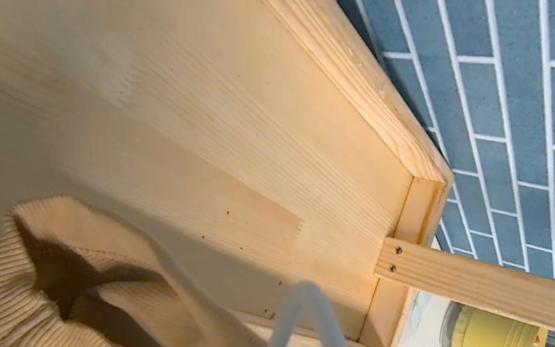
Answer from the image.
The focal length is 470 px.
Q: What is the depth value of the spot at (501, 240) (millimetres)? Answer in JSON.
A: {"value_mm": 610}
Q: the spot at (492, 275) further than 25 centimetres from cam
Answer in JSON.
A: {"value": true}
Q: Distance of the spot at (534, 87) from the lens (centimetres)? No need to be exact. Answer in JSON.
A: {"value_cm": 40}
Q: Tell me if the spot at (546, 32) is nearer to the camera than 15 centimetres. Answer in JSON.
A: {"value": false}
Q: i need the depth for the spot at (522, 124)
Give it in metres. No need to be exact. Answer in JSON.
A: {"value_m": 0.44}
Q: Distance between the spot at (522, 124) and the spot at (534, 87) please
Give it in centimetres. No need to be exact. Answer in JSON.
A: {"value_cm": 5}
